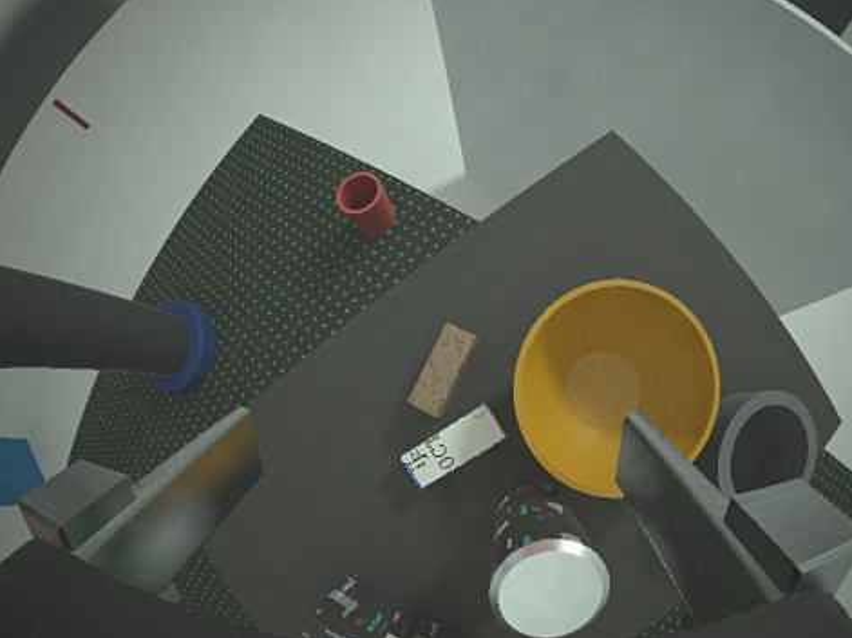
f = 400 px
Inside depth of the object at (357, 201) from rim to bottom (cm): 4.3
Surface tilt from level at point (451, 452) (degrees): 0
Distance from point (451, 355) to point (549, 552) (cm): 15.4
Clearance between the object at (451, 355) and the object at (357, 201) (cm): 10.1
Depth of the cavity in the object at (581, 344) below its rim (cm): 5.3
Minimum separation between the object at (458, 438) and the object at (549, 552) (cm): 3.7
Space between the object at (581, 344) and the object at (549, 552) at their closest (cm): 1.3
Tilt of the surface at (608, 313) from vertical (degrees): 35
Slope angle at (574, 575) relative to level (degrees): 0
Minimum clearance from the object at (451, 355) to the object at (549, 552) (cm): 7.5
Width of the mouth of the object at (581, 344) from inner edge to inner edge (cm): 12.7
